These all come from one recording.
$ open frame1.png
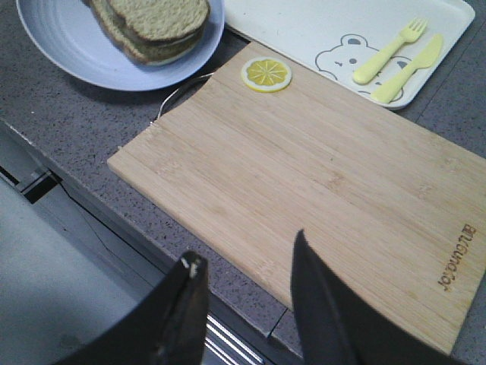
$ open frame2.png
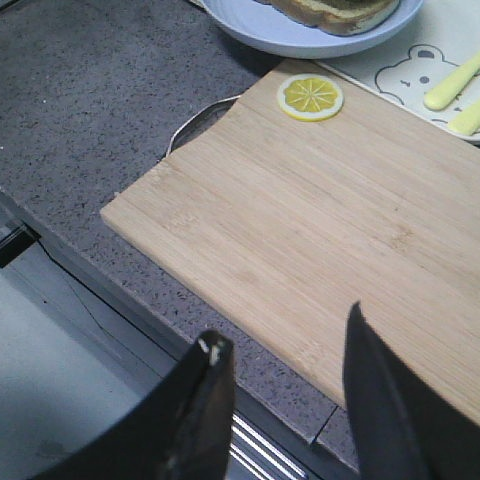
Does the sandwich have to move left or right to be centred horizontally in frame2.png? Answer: left
